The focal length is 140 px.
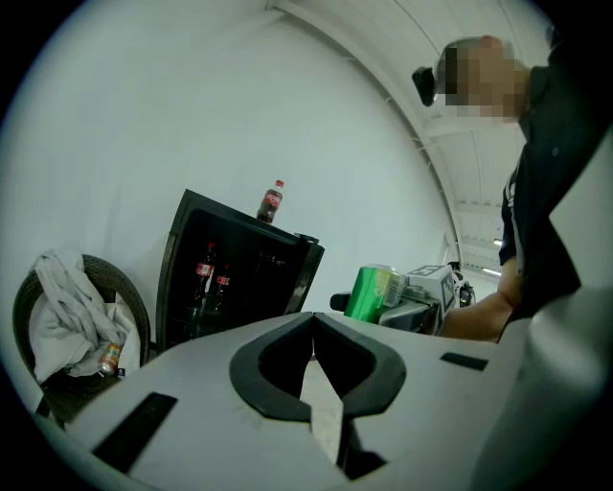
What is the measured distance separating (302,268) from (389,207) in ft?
3.820

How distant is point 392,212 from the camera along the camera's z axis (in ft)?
4.053

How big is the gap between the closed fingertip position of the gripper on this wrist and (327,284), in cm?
91.5

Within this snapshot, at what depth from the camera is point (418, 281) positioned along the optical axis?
0.187 metres

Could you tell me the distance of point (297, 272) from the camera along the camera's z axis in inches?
16.28

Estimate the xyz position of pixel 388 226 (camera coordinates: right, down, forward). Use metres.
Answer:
(0.734, -0.166, 1.232)

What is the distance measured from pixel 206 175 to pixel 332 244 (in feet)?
2.672

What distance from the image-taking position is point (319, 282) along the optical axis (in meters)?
0.953

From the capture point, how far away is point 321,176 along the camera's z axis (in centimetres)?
82.9

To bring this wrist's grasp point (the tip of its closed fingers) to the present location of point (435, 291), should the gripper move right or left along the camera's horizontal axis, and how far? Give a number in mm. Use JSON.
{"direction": "right", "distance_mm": 166}

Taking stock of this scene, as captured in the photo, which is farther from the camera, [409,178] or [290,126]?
[409,178]

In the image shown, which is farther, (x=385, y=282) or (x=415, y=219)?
(x=415, y=219)

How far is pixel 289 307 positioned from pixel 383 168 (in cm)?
129.8

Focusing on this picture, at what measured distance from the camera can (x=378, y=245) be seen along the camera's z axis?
1202 millimetres

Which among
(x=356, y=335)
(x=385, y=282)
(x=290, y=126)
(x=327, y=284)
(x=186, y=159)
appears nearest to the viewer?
(x=356, y=335)

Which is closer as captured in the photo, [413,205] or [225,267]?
[225,267]

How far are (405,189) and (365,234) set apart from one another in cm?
79.5

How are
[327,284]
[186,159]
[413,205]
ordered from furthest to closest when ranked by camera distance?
[413,205] > [327,284] > [186,159]

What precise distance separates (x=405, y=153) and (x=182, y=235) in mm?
1920

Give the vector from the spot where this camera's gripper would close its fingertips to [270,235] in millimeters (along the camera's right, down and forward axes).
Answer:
(-110, -78, 267)

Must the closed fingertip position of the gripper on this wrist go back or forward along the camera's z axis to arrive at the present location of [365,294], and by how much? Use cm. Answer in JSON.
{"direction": "forward", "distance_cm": 4.1}

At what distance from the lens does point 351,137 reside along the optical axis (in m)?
0.885

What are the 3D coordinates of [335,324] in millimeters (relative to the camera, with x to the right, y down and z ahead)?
(18, 53, 88)

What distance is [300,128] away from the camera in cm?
70.9

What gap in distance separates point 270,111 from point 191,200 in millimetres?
723

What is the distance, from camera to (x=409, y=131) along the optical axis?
1.255 metres

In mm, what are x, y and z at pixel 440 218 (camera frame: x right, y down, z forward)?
(2333, -473, 2031)
